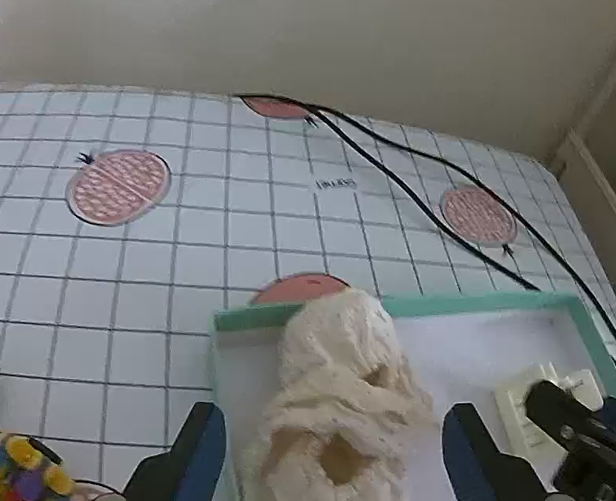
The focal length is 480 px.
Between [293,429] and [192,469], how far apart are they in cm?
8.8

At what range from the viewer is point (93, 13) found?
0.371 meters

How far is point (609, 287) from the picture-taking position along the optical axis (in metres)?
0.337

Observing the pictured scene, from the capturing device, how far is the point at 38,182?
0.268 m

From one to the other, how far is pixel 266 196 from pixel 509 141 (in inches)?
13.57

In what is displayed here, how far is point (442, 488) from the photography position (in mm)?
200

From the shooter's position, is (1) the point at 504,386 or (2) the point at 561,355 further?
(2) the point at 561,355

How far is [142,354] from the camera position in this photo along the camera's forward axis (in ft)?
0.708

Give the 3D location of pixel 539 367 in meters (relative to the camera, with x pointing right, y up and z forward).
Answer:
(0.119, -0.059, 0.223)

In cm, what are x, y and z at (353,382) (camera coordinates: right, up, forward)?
(1.7, -4.9, 17.4)

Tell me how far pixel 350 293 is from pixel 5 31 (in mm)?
414

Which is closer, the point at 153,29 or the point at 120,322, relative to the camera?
the point at 120,322

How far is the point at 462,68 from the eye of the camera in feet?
1.464

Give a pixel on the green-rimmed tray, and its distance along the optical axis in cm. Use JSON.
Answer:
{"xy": [490, 303], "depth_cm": 25.8}

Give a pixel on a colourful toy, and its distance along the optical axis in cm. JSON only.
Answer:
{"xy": [24, 481], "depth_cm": 13.4}

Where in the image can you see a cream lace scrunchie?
(333, 458)

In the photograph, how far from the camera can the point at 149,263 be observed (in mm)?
250

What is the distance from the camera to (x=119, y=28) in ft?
1.269

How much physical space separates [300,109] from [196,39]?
0.434 ft

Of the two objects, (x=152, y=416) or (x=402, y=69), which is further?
(x=402, y=69)

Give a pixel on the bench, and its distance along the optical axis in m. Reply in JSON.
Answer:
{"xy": [20, 239], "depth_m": 0.239}
